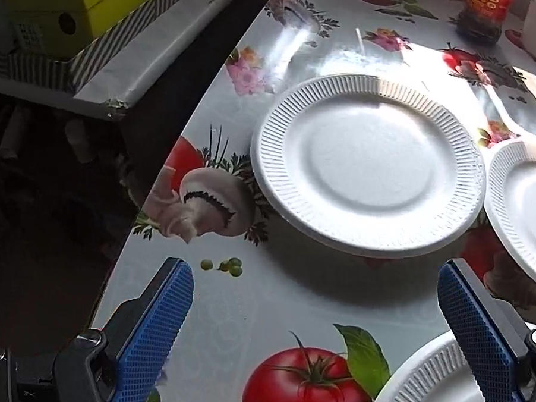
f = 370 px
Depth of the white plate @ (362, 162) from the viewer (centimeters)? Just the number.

27.2

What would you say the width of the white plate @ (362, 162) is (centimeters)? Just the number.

16.9

